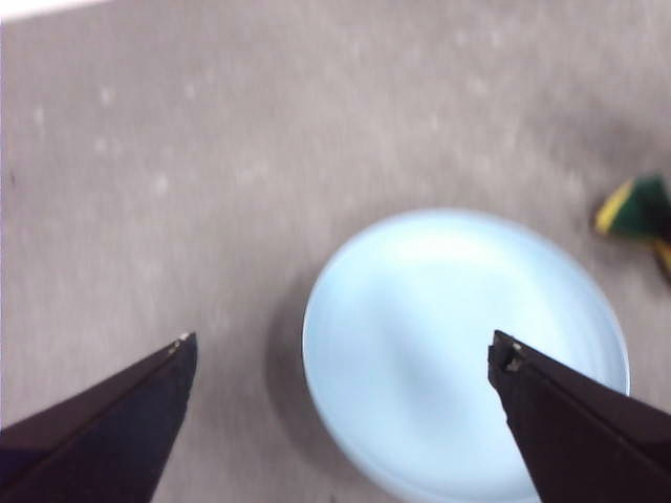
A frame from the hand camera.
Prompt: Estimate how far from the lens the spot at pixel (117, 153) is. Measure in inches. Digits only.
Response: 17.1

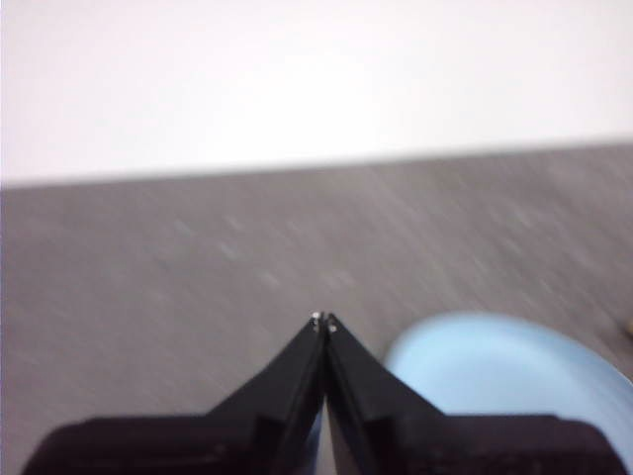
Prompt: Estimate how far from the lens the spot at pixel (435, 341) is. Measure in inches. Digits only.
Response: 15.7

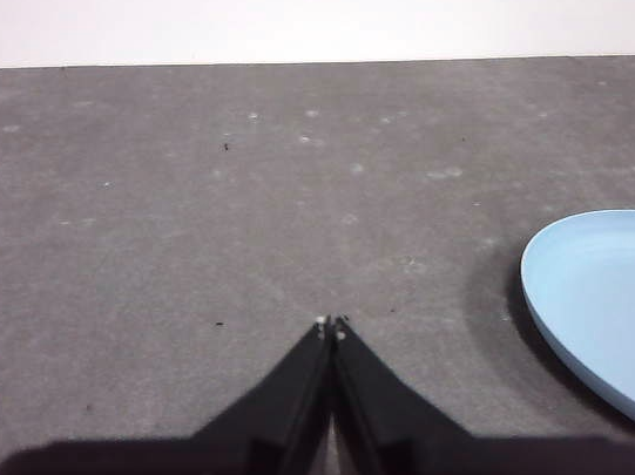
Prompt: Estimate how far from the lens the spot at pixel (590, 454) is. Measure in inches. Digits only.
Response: 2.2

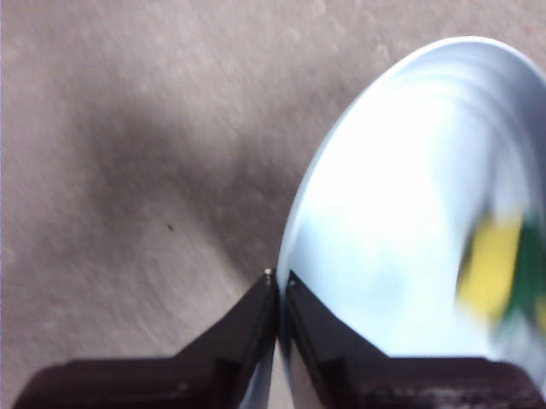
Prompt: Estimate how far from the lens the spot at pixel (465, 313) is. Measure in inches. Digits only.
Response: 7.3

